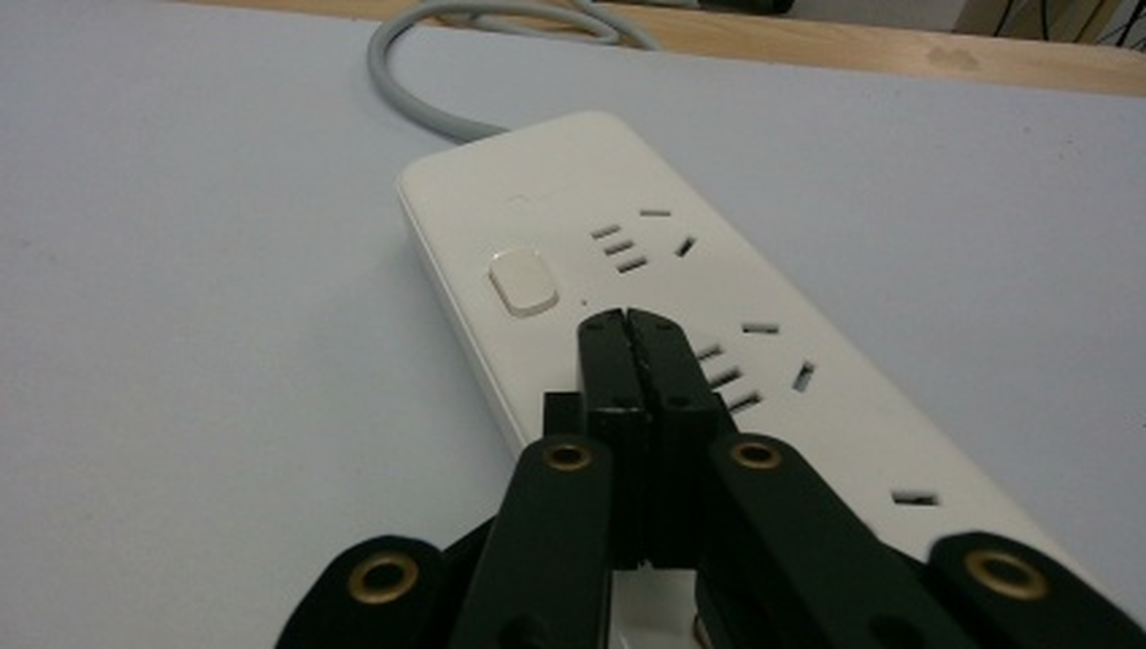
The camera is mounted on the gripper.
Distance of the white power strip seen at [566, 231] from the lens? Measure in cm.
14.2 cm
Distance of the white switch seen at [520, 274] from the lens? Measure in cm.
13.2 cm
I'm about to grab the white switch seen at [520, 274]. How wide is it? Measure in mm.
12 mm
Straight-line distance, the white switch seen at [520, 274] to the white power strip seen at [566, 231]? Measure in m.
0.018 m
